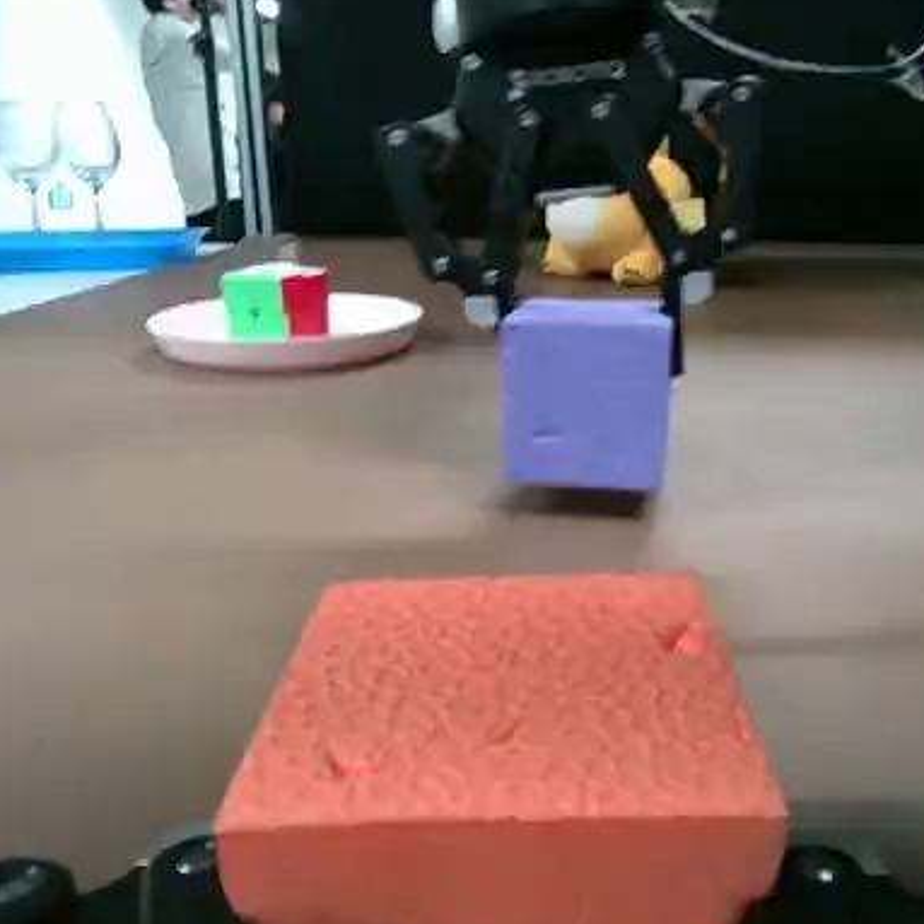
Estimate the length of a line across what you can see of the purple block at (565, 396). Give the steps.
Real size ≈ 6.2 cm
Endpoints: (503, 396), (669, 396)
Size in the image = 669 - 503 = 166 px
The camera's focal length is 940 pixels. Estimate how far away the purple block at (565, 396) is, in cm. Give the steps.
Distance from the camera = focal length * real size / size in the image = 940 * 6.2 / 166 = 35.1 cm
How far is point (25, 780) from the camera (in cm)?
20.5
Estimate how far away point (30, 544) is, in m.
0.329
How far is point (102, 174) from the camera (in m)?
1.258
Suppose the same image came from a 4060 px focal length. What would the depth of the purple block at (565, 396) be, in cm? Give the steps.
Distance from the camera = focal length * real size / size in the image = 4060 * 6.2 / 166 = 151.6 cm
